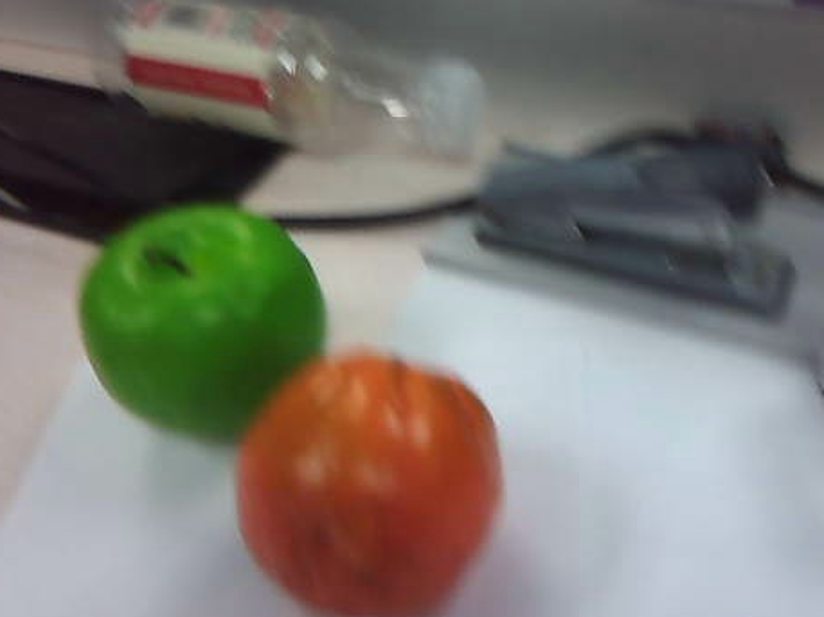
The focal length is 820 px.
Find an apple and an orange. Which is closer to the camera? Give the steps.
Apple: at (202, 315), depth ≈ 26.5 cm
Orange: at (369, 482), depth ≈ 21.0 cm
Comparison: 21.0 < 26.5
Answer: orange
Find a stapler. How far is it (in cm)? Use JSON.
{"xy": [637, 231], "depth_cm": 34.1}
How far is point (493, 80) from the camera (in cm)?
42.4
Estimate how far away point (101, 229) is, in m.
0.406
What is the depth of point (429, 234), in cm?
38.9
